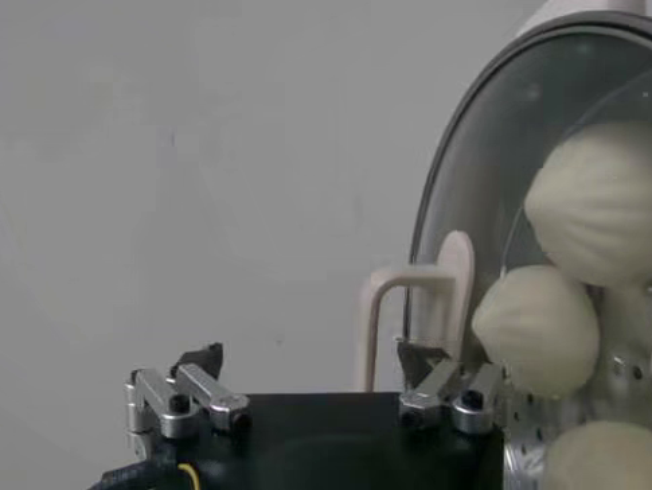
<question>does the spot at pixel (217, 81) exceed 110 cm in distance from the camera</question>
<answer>no</answer>
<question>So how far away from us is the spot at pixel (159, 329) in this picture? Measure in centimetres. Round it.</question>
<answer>49 cm</answer>
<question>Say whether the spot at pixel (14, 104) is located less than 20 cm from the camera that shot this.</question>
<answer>no</answer>
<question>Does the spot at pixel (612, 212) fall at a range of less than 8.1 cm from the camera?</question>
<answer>no</answer>
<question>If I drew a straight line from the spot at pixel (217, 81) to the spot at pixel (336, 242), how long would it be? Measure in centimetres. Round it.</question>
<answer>23 cm</answer>
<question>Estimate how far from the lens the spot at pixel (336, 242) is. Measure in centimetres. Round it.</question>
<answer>51 cm</answer>
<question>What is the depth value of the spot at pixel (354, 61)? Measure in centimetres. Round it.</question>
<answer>50 cm</answer>
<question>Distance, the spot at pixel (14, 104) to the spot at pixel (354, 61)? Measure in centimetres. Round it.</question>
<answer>39 cm</answer>
